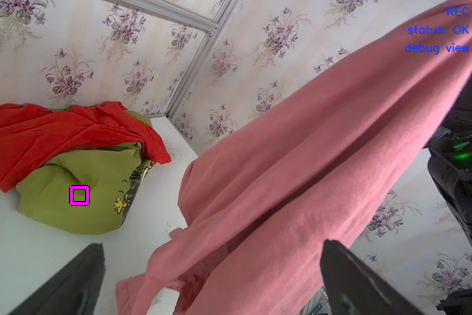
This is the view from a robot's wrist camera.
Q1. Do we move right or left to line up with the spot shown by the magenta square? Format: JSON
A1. {"answer": "left"}

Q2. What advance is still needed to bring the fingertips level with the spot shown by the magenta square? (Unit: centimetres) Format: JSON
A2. {"answer_cm": 26.5}

